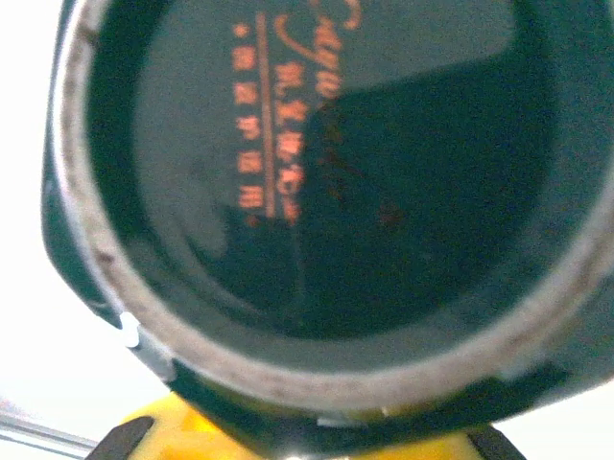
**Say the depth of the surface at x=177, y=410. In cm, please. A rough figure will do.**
7 centimetres.

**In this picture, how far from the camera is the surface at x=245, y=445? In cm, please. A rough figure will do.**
6 centimetres.

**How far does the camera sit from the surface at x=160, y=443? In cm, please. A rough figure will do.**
6 centimetres.

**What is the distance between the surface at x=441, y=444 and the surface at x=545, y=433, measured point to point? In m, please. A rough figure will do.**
0.62 metres.

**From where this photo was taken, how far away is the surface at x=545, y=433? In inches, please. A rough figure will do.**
21 inches.

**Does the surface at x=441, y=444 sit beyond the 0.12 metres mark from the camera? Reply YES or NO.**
NO.

